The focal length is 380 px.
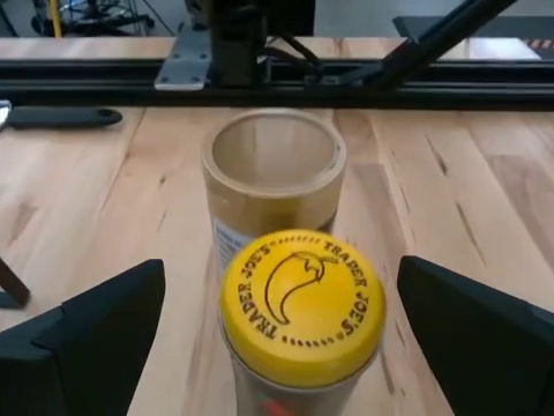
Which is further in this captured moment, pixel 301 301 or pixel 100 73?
pixel 100 73

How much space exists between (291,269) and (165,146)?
270mm

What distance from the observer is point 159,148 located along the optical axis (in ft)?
1.135

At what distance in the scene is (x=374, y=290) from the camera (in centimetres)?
11.2

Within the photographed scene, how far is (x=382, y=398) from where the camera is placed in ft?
0.641

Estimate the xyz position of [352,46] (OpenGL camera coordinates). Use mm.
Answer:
(99, 212, -501)

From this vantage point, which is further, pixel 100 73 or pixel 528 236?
pixel 100 73

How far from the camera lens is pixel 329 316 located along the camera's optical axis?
10.5 centimetres

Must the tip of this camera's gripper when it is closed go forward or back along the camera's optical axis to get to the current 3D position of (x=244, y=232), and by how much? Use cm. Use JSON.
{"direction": "forward", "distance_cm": 3.9}

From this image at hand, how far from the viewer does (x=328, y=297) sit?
0.109m

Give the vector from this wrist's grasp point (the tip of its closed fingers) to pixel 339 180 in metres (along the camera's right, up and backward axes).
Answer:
(0.022, 0.031, -0.038)

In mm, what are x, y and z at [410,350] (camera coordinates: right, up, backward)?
(75, -80, -215)

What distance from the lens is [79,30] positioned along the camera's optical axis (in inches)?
91.16

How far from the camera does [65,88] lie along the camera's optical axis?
0.382m

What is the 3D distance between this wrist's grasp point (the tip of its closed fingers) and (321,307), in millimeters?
13

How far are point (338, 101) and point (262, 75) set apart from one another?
0.083 metres

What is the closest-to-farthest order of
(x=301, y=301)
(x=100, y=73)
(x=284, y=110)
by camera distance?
1. (x=301, y=301)
2. (x=284, y=110)
3. (x=100, y=73)

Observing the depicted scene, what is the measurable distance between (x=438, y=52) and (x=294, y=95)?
0.137 m

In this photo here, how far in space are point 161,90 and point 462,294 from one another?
0.363 metres

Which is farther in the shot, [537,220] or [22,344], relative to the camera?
[537,220]

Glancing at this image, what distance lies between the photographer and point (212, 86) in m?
0.380

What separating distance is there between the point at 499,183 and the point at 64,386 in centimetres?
34.6

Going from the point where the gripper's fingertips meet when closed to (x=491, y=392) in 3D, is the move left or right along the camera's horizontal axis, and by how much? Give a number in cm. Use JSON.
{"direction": "right", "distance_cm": 3.9}

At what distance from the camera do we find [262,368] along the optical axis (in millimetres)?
100

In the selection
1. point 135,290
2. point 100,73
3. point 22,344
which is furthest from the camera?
point 100,73

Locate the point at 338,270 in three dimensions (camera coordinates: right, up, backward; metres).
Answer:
(0.019, -0.019, -0.115)

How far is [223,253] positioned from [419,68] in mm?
299
